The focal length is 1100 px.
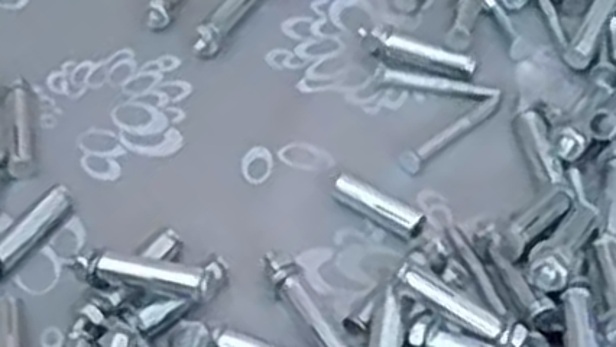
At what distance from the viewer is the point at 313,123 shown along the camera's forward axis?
0.477 meters

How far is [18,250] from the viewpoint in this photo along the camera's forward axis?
0.423m

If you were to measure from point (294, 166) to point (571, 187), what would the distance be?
0.112m

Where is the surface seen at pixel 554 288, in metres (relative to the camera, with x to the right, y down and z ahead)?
(0.085, 0.040, 0.383)

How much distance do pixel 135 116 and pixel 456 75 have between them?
0.141 meters

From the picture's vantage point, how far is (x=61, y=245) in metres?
0.431

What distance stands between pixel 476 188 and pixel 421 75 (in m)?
0.064

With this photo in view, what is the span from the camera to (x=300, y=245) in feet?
1.413

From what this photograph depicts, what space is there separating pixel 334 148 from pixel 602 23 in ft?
0.445

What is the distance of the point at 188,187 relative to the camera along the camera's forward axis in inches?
17.82

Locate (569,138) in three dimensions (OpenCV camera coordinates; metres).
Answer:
(0.104, -0.014, 0.442)

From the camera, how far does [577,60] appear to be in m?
0.489

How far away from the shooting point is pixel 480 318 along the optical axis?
0.385 m

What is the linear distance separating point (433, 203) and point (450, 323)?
0.067 metres

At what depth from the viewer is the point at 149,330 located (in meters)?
0.395

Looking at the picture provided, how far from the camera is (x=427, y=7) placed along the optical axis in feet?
1.718

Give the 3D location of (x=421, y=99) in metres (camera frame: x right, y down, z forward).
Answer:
(0.050, -0.032, 0.485)
